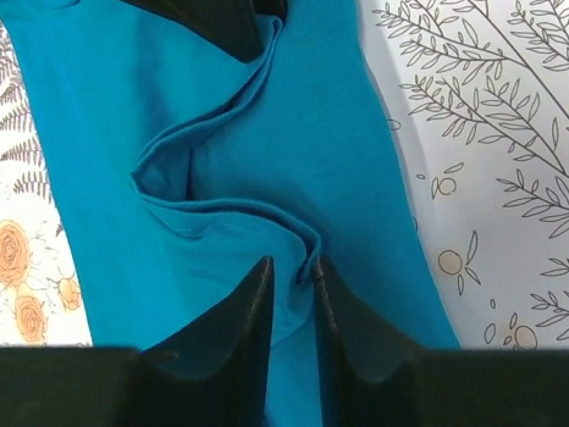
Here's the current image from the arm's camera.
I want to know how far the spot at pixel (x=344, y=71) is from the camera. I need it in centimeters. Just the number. 17.3
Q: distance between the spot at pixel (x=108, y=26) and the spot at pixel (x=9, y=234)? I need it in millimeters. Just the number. 143
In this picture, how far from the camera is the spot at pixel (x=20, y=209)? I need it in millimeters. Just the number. 281
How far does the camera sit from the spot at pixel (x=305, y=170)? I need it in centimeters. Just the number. 17.8
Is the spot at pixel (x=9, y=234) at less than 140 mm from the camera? No.
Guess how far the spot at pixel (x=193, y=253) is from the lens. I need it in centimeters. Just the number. 20.0
